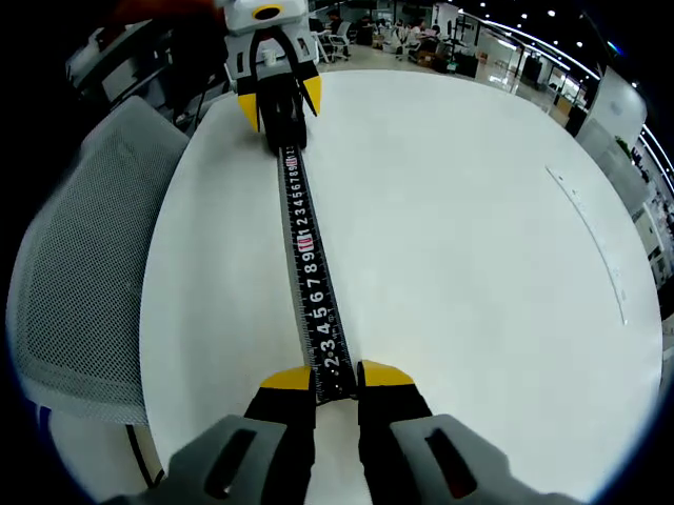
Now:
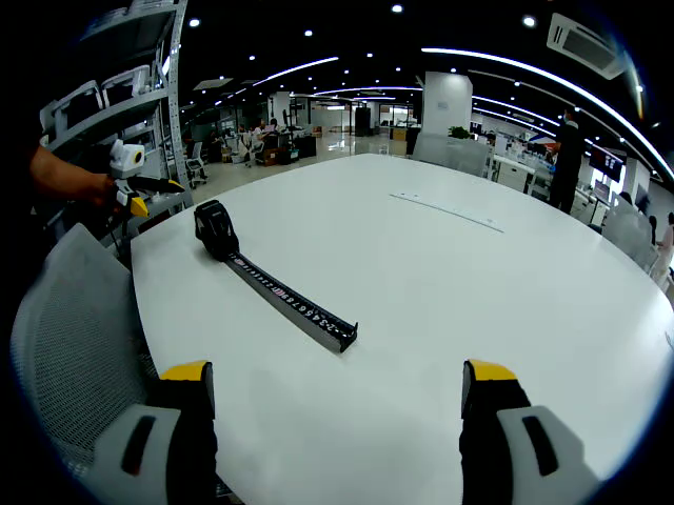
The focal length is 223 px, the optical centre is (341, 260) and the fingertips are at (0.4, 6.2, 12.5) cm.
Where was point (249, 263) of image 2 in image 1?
[301, 169]
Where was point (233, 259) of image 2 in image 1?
[287, 155]
